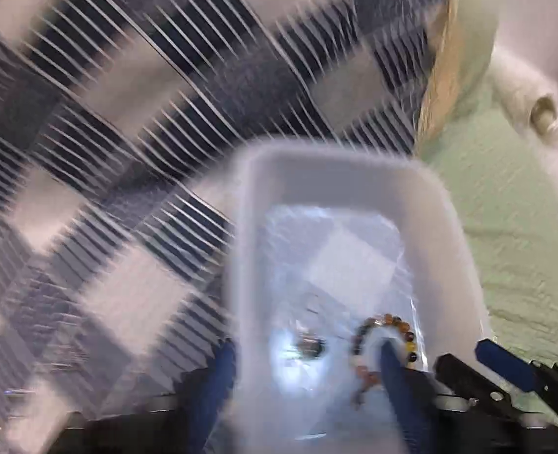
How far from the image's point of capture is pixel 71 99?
19.8cm

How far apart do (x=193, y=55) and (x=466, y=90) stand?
0.346 meters

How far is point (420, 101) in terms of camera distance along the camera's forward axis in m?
0.304

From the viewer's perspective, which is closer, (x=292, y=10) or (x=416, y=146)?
(x=292, y=10)

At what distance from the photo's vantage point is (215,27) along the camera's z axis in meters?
0.209

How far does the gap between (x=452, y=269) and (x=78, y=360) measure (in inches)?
13.83

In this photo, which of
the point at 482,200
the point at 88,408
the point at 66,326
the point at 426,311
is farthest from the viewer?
the point at 482,200

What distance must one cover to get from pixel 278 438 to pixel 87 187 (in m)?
0.286

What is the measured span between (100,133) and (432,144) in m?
0.378

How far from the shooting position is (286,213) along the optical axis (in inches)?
12.26

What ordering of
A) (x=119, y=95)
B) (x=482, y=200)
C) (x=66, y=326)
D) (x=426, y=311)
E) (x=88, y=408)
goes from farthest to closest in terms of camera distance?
1. (x=482, y=200)
2. (x=426, y=311)
3. (x=119, y=95)
4. (x=66, y=326)
5. (x=88, y=408)

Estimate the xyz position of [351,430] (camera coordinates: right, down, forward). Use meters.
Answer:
(0.059, 0.168, 0.205)

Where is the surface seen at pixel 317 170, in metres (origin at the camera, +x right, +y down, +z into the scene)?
(0.039, -0.058, 0.304)

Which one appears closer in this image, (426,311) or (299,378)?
(299,378)

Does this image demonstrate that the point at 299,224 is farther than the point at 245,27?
Yes

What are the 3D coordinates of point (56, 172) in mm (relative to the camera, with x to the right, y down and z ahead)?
(-216, -60, 232)

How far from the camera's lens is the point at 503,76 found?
38.0cm

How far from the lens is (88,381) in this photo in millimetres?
179

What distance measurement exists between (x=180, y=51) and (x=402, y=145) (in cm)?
25.5

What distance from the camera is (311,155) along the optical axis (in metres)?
0.289

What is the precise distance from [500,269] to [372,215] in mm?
165

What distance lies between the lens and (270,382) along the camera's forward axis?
0.704 ft

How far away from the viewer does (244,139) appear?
0.937ft
